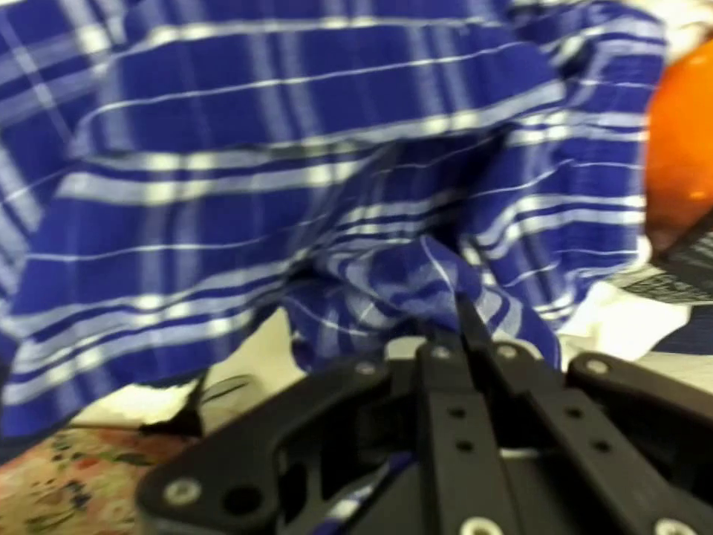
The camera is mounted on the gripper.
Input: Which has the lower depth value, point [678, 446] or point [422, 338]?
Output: point [678, 446]
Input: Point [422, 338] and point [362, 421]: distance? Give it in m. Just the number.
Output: 0.034
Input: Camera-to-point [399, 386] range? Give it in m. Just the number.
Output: 0.124
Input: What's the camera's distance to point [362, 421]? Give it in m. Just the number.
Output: 0.120
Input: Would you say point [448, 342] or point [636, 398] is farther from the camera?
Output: point [448, 342]
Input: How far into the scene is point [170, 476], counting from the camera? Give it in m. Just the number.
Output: 0.087
